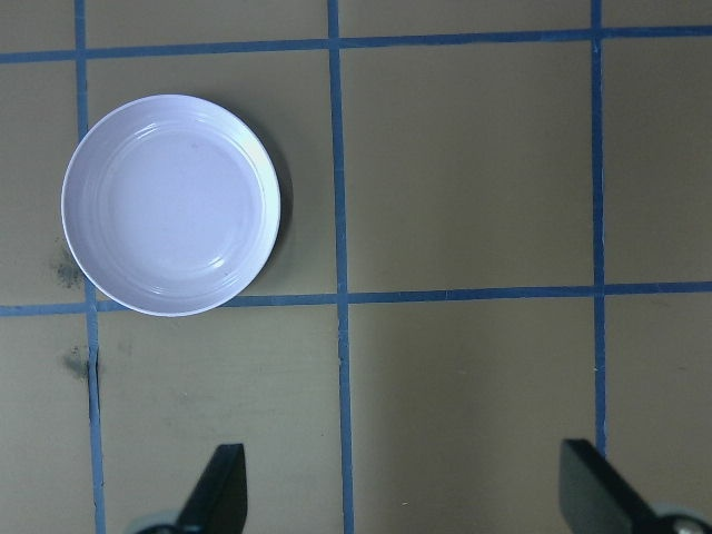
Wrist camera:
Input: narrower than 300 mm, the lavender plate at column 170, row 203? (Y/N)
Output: Y
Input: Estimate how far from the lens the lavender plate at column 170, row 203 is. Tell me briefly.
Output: Looking through the camera, the lavender plate at column 170, row 203 is about 48.4 cm away.
